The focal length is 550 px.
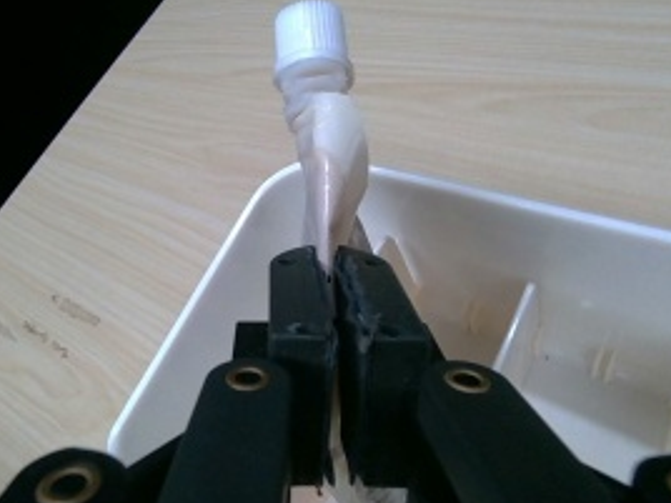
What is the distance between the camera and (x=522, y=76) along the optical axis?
0.299 metres

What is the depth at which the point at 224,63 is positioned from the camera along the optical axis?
15.32 inches

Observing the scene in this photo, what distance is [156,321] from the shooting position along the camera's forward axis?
29.6 cm

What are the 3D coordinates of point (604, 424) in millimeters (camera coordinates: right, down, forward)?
(96, 62, 208)

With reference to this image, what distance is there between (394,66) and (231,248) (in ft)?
0.642

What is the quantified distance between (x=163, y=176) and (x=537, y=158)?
0.736 ft

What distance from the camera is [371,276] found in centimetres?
9.5

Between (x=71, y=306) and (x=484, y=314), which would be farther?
(x=71, y=306)

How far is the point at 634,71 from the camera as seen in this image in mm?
279

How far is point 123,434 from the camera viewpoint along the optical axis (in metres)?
0.164

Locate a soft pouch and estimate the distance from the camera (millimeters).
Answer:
(334, 176), 107 millimeters

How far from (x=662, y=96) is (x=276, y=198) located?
192mm

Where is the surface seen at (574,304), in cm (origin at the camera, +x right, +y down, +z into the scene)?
(7.7, 1.7, 18.7)

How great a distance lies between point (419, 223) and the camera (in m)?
0.194

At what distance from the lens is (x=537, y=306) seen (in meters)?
0.193

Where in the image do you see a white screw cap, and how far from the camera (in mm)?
(311, 36), 114 mm

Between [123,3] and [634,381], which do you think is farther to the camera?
[123,3]

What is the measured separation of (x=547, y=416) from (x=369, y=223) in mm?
98

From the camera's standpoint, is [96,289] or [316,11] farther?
[96,289]
